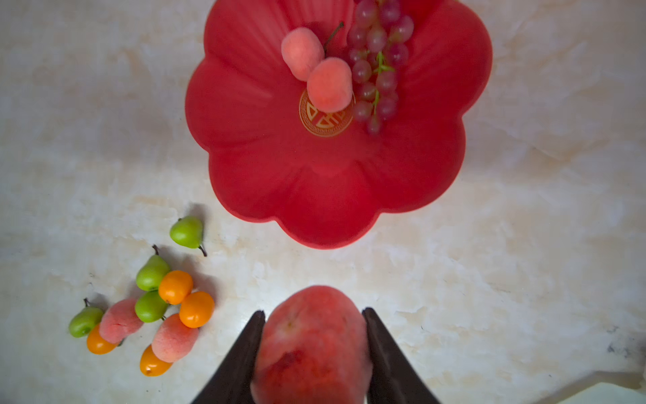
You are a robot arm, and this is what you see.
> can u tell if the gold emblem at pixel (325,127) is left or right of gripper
right
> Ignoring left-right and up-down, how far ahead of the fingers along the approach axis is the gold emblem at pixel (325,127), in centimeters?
17.8
